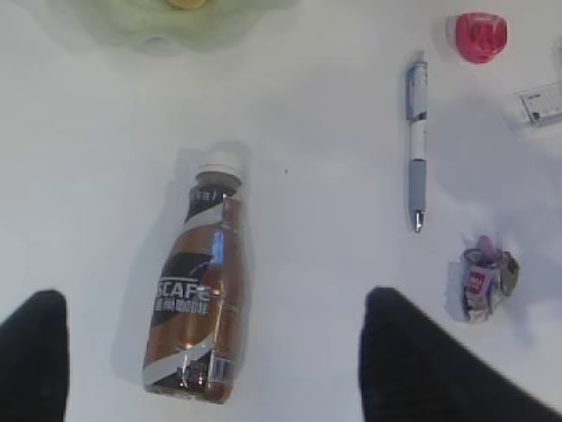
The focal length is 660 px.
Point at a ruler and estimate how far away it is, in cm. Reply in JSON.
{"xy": [546, 104], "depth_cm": 53.5}
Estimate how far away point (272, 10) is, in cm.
53.9
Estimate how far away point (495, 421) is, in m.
0.077
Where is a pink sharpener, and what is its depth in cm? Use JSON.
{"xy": [480, 32], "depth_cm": 53.2}
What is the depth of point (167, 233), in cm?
47.7
